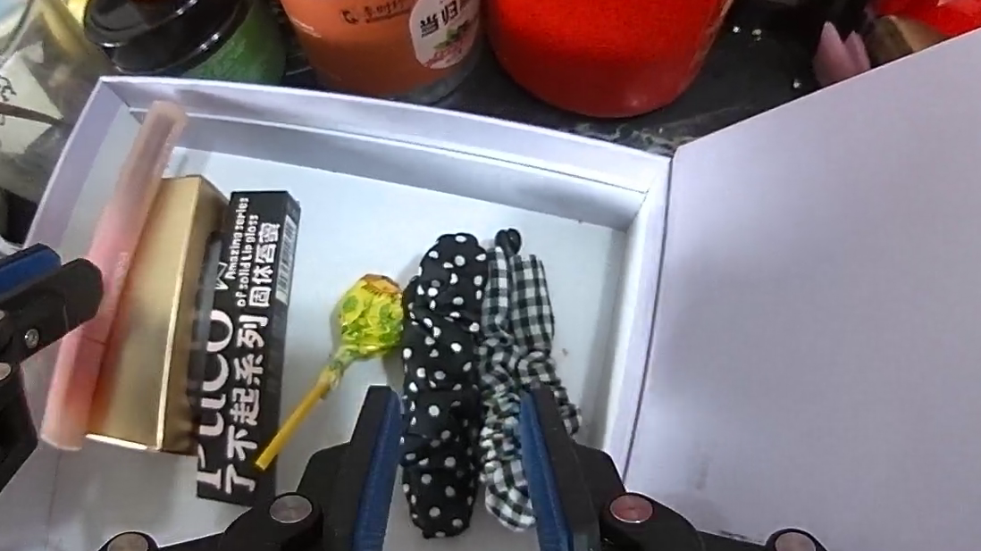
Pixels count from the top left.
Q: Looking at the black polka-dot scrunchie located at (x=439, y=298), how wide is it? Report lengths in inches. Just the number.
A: 0.9
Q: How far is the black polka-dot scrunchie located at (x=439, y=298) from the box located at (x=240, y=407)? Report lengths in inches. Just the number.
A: 3.2
